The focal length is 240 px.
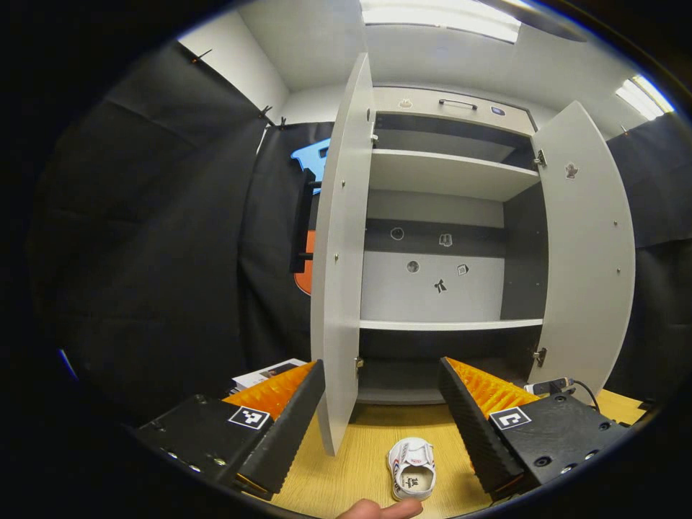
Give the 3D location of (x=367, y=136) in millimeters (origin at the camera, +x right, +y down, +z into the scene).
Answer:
(32, -288, 413)

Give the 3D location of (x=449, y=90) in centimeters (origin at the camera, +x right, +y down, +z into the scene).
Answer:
(28.3, -60.6, 47.4)

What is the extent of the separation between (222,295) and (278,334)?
300mm

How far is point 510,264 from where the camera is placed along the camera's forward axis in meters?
0.588

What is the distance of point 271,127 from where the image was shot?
3.401 feet

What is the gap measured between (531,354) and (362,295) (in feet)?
1.798

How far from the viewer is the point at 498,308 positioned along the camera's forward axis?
2.095 ft

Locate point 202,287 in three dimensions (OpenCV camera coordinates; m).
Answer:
(-0.546, 0.112, 0.735)

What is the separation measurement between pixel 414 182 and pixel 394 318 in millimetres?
494

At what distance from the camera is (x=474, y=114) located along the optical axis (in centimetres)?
45.2

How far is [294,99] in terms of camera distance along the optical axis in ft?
4.868

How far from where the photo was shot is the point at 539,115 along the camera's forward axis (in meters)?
1.182

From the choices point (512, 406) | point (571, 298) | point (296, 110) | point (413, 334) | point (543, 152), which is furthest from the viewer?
point (296, 110)

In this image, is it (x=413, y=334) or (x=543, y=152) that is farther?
(x=413, y=334)

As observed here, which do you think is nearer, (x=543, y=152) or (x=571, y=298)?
(x=571, y=298)

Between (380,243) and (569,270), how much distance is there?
0.549 meters

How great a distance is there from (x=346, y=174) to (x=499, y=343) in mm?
701

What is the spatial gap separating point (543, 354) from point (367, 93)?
0.750 metres

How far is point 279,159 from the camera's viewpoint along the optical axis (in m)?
1.023

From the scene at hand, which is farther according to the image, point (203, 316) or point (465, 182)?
point (203, 316)

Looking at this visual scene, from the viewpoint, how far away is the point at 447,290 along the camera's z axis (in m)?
0.682

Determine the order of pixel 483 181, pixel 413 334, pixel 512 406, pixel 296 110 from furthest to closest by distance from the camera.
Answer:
pixel 296 110 > pixel 413 334 > pixel 483 181 > pixel 512 406

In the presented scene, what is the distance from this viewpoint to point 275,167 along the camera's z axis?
100.7cm
